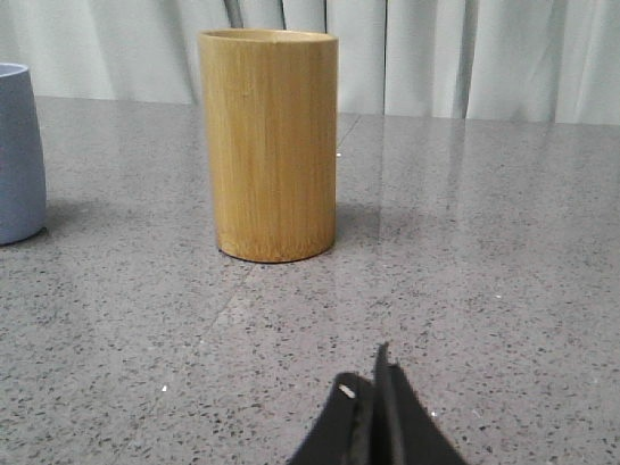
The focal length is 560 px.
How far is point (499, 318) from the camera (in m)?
0.298
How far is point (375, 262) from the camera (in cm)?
35.6
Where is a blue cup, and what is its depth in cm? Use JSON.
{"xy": [21, 150], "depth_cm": 35.0}
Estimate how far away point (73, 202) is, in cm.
44.0
